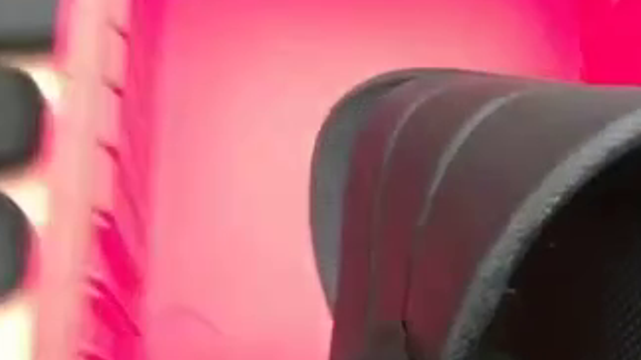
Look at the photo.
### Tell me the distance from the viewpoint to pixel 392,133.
Approximately 140 mm

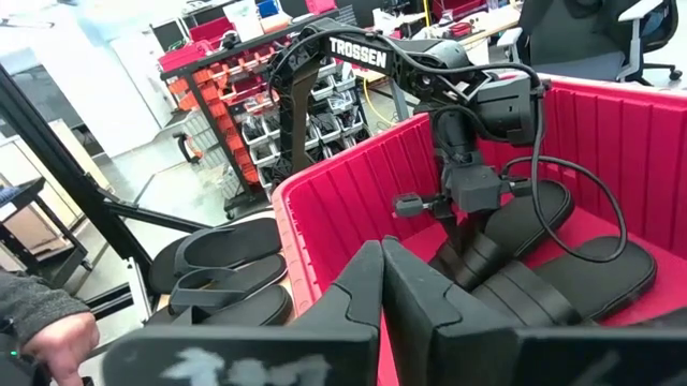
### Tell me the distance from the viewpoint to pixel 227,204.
Approximately 2979 mm

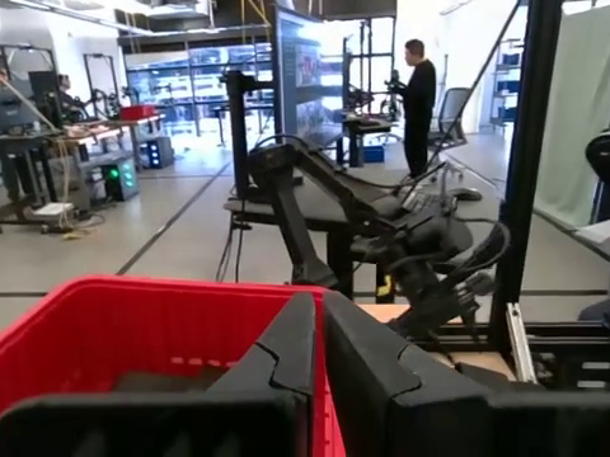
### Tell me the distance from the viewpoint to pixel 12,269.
Approximately 3446 mm

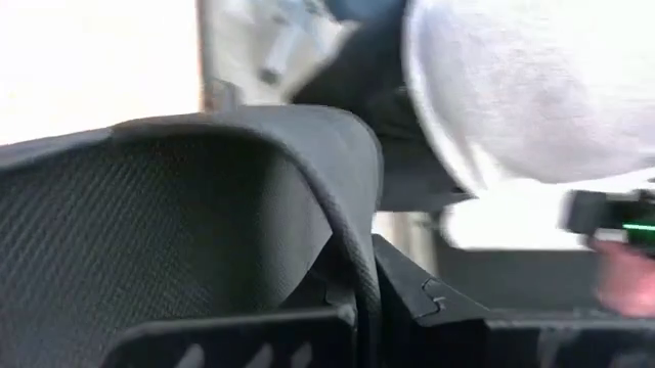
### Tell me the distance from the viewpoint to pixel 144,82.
Approximately 326 mm

